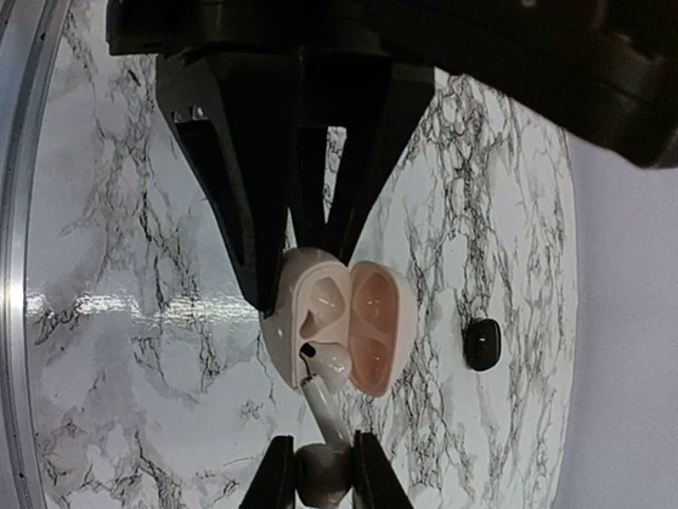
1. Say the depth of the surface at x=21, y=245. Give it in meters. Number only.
0.190
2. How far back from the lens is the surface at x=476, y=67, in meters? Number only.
0.047
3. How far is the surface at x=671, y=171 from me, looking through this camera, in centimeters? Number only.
50.5
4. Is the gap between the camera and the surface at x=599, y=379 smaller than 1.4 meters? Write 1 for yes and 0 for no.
1
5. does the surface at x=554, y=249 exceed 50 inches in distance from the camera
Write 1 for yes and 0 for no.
0
